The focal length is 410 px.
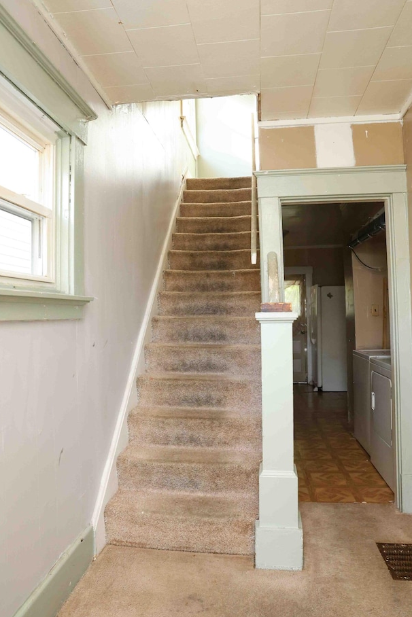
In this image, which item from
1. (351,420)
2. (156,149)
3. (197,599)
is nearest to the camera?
(197,599)

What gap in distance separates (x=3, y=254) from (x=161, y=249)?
2.26 m

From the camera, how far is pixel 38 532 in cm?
153

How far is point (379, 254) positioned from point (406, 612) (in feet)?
10.5

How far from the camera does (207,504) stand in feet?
7.14

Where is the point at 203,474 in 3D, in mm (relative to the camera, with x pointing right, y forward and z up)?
(-13, 2268, -913)

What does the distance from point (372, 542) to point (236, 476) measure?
76 cm

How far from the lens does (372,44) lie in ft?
5.89

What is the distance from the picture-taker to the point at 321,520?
2.37 metres

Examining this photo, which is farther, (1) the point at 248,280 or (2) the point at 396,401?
(1) the point at 248,280

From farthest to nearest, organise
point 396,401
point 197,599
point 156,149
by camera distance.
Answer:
1. point 156,149
2. point 396,401
3. point 197,599

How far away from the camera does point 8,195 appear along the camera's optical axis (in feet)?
4.72

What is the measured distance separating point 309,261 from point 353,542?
5044mm

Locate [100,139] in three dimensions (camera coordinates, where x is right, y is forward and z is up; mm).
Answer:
(-555, 2168, 894)

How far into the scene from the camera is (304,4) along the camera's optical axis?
60.7 inches

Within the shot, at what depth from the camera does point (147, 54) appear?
1.83m

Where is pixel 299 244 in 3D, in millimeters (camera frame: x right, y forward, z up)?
(1446, 6346, 995)

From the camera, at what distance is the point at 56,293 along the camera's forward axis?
1.69m

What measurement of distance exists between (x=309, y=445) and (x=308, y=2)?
10.8 feet

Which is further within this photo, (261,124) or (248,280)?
(248,280)

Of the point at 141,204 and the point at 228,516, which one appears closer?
the point at 228,516

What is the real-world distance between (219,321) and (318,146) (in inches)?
56.0

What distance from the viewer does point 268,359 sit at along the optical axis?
1.96m
